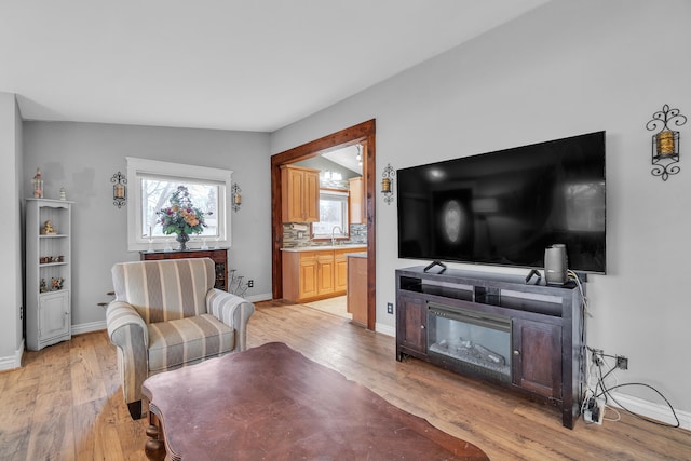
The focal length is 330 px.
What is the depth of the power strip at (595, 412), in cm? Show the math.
Opposite edges: (593, 397), (593, 423)
Real span ≈ 16.2 cm
Span in pixels = 423 − 397 = 26 px
Depth = focal length × real span / span in pixels = 330 × 16.2 / 26 = 205.6 cm
